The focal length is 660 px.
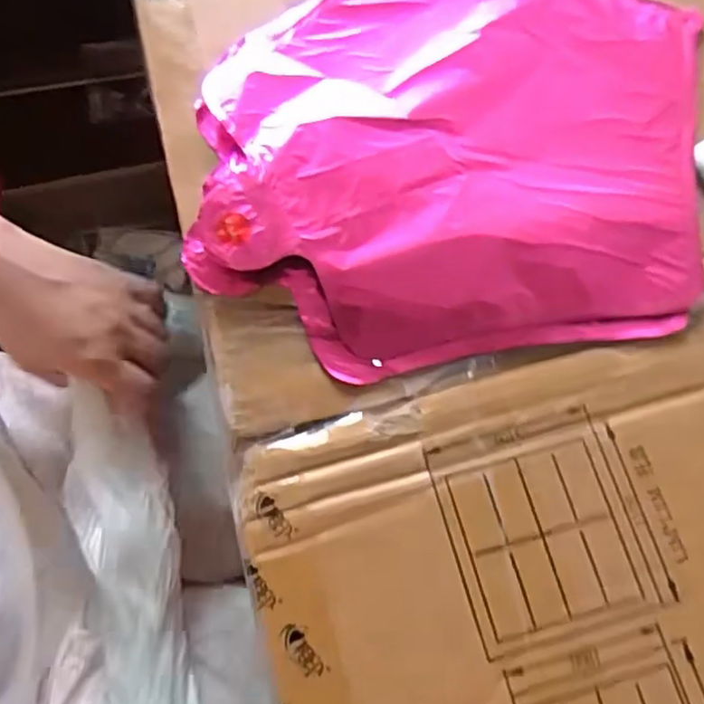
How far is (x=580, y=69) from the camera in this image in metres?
0.333

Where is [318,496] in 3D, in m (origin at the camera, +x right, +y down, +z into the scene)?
(-0.014, 0.059, 0.280)

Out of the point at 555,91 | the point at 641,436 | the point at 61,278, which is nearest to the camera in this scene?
the point at 641,436

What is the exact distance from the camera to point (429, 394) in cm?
29.2

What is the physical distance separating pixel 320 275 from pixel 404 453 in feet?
0.278

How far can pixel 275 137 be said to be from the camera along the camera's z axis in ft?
0.995

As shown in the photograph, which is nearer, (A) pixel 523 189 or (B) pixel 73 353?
(A) pixel 523 189

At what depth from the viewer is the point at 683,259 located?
307 mm

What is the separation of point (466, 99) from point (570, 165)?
0.060m

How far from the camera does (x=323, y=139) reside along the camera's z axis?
30.7cm

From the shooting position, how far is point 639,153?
1.057ft

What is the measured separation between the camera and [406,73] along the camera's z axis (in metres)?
0.324

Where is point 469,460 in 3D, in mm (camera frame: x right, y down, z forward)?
(49, 45, 286)

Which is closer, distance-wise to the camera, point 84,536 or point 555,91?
point 555,91

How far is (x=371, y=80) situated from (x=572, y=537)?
228 mm

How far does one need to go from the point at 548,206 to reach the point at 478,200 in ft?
0.109

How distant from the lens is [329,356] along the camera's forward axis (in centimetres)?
29.3

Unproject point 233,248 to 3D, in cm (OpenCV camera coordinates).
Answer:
(-5.2, -4.6, 28.8)

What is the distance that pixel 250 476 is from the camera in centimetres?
28.2

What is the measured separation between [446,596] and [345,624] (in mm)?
41

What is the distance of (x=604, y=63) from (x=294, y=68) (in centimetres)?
15.9

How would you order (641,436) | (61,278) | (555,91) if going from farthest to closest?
(61,278), (555,91), (641,436)

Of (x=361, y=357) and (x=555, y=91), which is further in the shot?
(x=555, y=91)
